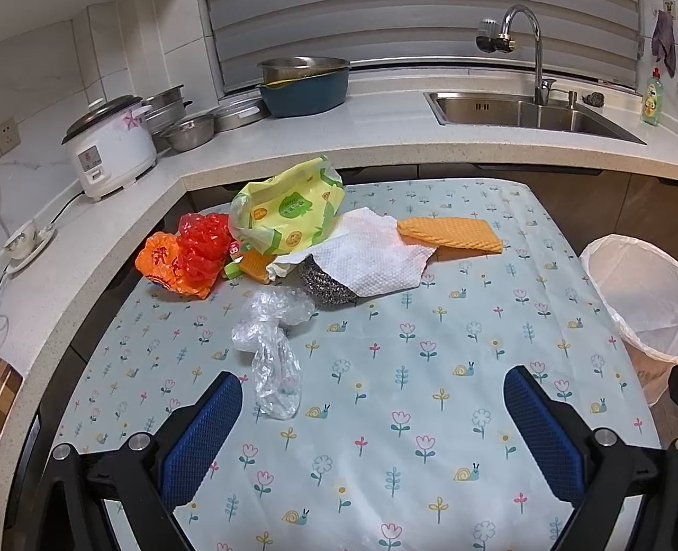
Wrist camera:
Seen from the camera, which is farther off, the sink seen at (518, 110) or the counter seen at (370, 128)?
sink
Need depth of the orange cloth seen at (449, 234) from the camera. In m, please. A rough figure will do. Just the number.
0.39
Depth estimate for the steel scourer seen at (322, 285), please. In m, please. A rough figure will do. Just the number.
0.34
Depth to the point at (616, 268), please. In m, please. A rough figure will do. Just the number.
0.40
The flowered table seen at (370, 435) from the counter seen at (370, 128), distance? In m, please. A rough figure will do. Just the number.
0.60
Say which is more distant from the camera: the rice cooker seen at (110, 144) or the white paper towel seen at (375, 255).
rice cooker
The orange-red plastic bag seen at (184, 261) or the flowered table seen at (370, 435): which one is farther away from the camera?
orange-red plastic bag
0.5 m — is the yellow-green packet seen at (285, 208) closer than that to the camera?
Yes
